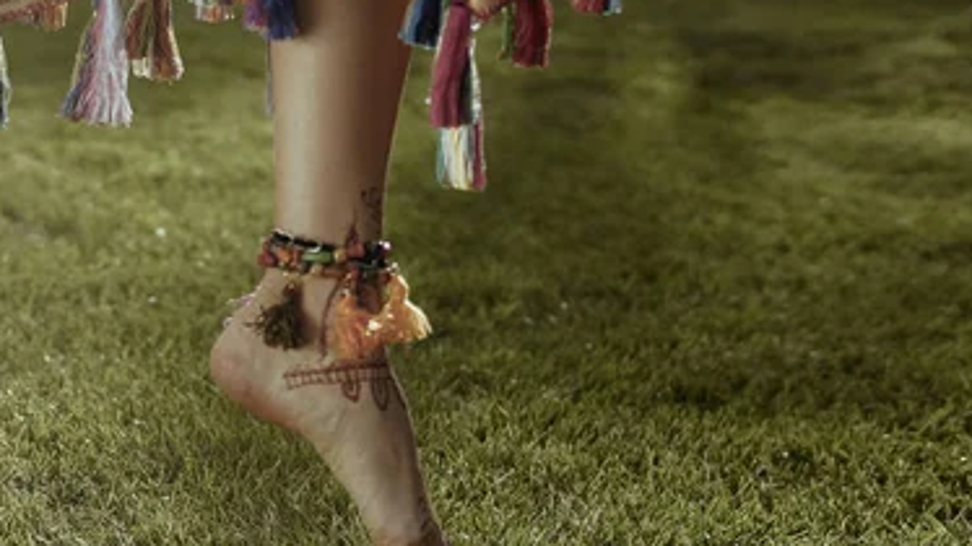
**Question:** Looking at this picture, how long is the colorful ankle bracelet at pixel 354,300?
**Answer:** 0.12 meters.

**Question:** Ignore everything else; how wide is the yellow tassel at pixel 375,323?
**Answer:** 0.05 meters.

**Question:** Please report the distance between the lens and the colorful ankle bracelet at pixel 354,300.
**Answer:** 1.61 meters.

